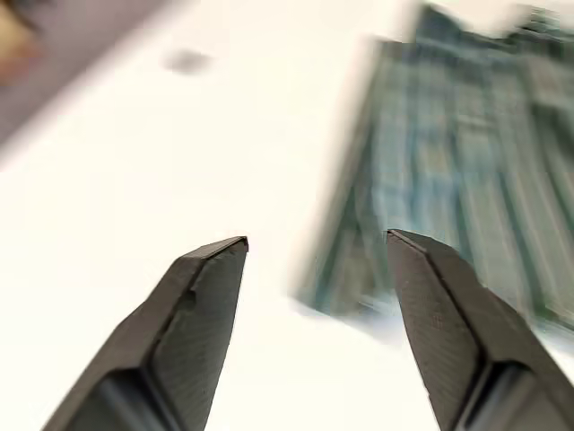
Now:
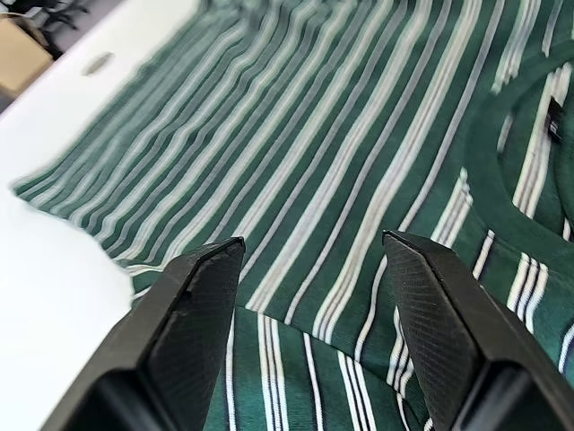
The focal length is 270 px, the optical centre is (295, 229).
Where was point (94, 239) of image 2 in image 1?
hidden
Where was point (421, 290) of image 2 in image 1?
on the gripper
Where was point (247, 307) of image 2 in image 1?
hidden
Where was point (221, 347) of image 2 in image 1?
on the gripper
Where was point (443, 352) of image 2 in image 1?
on the gripper
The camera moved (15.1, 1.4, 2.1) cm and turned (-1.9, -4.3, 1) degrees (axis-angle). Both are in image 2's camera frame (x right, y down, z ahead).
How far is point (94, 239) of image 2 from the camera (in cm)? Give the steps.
Same point in image 1: hidden, so can't triangulate
Depth ≈ 24.5 cm
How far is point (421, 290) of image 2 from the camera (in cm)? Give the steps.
Same point in image 1: it moves with the camera, so can't triangulate
Depth ≈ 7.2 cm
